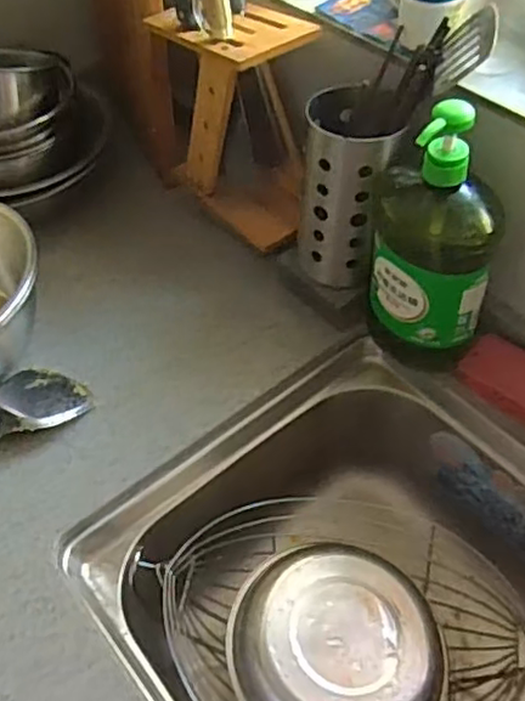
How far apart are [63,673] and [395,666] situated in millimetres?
287

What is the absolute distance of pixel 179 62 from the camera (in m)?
0.85

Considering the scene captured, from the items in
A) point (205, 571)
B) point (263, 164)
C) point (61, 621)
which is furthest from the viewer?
point (263, 164)

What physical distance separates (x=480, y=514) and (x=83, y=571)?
419 mm

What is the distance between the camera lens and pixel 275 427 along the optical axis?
0.75 meters

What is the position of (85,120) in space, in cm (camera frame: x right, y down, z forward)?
(-22.5, -29.2, 91.3)

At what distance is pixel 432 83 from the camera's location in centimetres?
62.2

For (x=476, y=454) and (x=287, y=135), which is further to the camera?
(x=287, y=135)

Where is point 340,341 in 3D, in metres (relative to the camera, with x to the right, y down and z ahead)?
(0.082, -0.009, 0.758)

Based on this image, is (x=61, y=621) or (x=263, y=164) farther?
(x=263, y=164)

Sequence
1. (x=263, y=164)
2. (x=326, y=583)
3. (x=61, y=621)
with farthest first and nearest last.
1. (x=263, y=164)
2. (x=326, y=583)
3. (x=61, y=621)

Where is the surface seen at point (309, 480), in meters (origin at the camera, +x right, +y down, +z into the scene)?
(0.052, 0.146, 0.815)

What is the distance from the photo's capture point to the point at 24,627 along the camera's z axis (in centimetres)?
59.4

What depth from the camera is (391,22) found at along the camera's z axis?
694 mm

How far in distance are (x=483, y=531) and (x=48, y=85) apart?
28.93 inches

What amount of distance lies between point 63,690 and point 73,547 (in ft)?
0.41

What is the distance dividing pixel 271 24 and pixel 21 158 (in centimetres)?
36.0

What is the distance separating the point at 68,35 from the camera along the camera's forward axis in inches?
39.62

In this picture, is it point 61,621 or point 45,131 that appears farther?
point 45,131

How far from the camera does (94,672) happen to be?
569mm

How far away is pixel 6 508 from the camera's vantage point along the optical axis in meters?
0.67

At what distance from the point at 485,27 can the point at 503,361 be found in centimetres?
30.7

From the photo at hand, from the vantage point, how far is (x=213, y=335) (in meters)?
0.79
